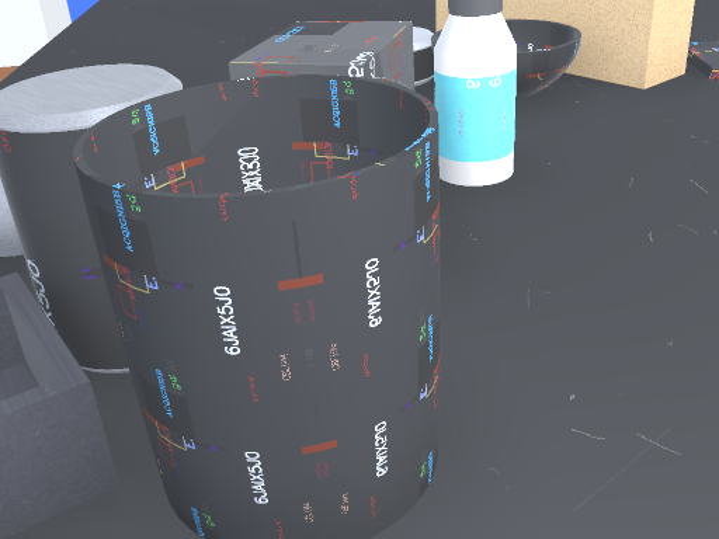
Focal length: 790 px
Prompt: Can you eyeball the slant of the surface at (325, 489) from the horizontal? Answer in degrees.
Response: 88

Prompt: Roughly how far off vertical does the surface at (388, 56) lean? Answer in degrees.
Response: 0

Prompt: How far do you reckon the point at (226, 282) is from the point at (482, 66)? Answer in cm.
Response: 28.9

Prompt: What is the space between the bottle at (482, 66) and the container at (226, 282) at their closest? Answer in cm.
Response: 18.8

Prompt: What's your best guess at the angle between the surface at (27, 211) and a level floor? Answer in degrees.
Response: 90

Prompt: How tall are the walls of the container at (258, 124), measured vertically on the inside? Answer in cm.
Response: 11.2

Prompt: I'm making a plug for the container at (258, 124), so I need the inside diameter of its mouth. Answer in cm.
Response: 9.5

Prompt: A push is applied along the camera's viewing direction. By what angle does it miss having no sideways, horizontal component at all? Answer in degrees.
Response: 61

